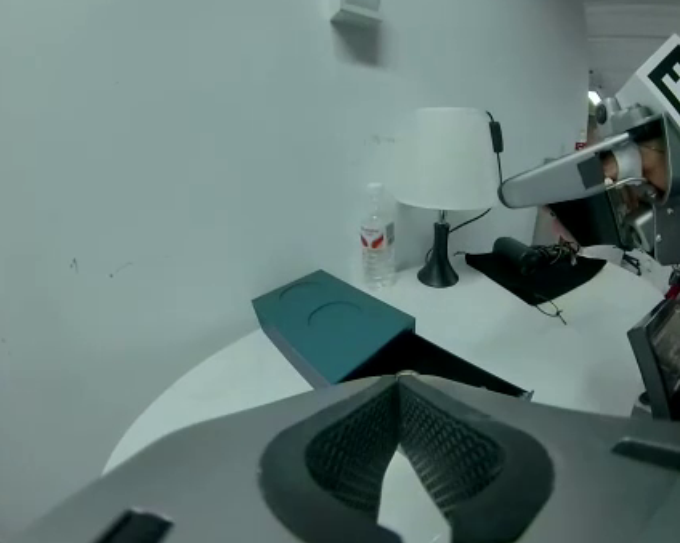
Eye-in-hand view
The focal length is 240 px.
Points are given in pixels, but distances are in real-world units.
direct distance the spot at pixel (603, 385)–the spot at pixel (408, 159) - 50cm
lens-to-spot at pixel (250, 148) distance - 36cm
the spot at pixel (279, 374) distance to camera - 37cm
the spot at pixel (255, 154) z-depth - 37cm
measured distance the spot at pixel (279, 374) to the spot at pixel (255, 154) - 35cm
sensor-to-spot at pixel (408, 159) distance - 39cm
the spot at pixel (594, 316) depth value - 32cm
